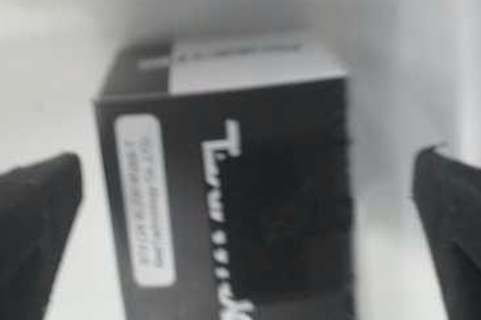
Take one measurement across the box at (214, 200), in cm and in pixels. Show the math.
Physical span ≈ 4.5 cm
Endpoints: (111, 208), (348, 190)
Span in pixels = sqrt((348 - 111)^2 + (208 - 190)^2) = 238 px
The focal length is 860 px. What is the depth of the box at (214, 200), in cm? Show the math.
Distance = focal length * physical span / span in pixels = 860 * 4.5 / 238 = 16.3 cm
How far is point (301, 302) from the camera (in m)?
0.170
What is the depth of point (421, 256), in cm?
22.7
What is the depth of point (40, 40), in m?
0.207
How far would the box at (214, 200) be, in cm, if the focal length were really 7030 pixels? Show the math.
Distance = focal length * physical span / span in pixels = 7030 * 4.5 / 238 = 132.9 cm
